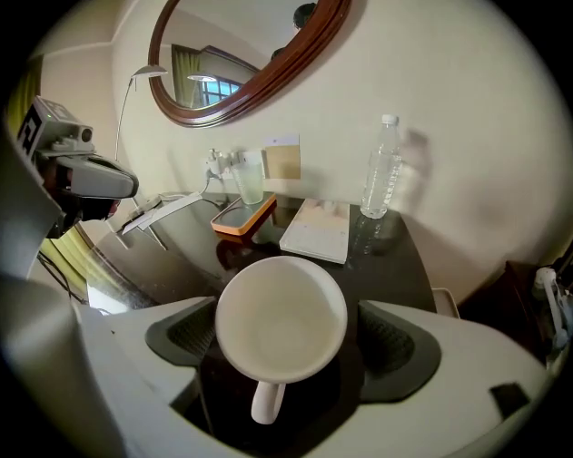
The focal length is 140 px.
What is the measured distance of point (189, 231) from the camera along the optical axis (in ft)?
1.011

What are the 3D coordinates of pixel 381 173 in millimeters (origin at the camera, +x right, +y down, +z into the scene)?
(192, -113, 234)

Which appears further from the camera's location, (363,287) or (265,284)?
(363,287)

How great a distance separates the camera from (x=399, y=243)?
221 mm

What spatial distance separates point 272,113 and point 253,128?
6.9 cm

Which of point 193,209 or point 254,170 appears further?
point 193,209

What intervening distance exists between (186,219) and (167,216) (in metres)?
0.125

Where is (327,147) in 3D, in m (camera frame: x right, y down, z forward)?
(0.100, -0.201, 0.301)

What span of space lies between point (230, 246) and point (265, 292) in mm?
198

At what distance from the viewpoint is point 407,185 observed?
0.888 feet

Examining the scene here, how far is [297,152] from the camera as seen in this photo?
335mm

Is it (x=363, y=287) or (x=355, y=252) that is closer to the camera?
(x=363, y=287)

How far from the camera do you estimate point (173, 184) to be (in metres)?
0.602

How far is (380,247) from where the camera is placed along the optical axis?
0.722ft

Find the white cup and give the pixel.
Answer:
(280, 315)

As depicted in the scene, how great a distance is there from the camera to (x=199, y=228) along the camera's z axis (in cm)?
31.7

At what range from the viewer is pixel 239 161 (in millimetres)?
403

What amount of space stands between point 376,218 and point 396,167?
0.120 metres
